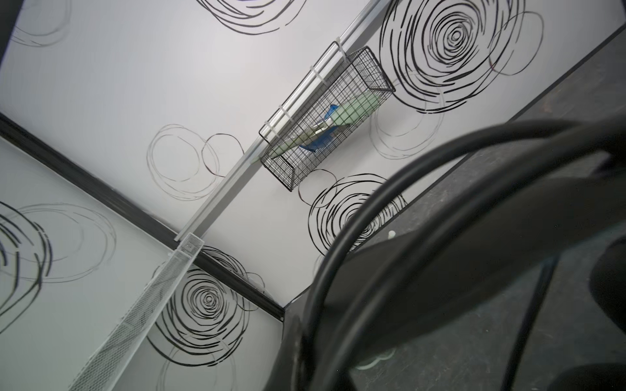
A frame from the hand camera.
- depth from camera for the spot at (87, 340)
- 42.1 centimetres
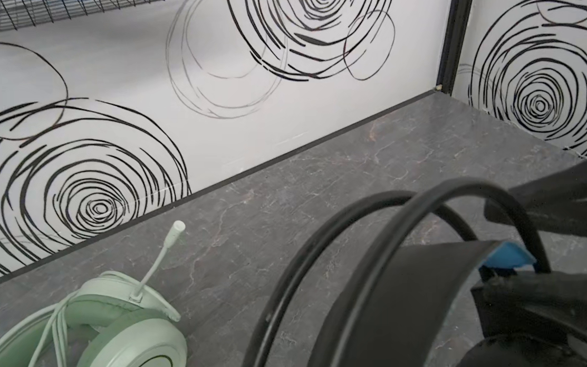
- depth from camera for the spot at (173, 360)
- 34.6 centimetres
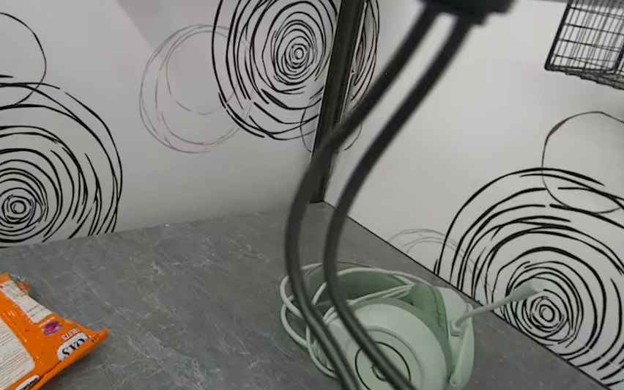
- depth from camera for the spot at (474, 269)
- 78.3 centimetres
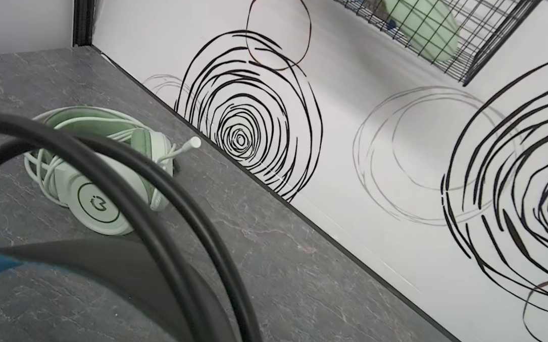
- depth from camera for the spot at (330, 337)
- 43.7 centimetres
